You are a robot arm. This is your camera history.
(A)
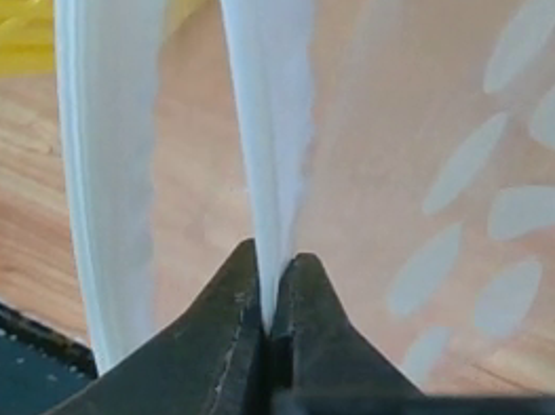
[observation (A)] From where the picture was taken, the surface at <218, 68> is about 15.8 inches away.
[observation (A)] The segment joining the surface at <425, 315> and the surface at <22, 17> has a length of 7.1 inches.
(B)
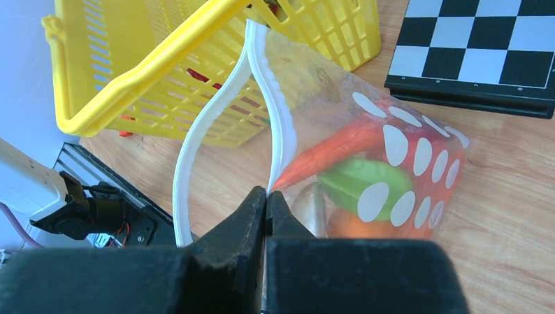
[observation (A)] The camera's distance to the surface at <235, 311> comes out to 4.4 inches.
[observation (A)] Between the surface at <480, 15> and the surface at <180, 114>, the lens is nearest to the surface at <480, 15>.
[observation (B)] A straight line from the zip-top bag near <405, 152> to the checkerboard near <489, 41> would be 7.8 inches long.
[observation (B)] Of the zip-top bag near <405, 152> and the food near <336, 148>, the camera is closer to the food.
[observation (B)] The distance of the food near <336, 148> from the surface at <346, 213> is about 1.4 inches.
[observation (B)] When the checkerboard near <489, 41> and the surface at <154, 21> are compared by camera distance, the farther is the surface at <154, 21>.
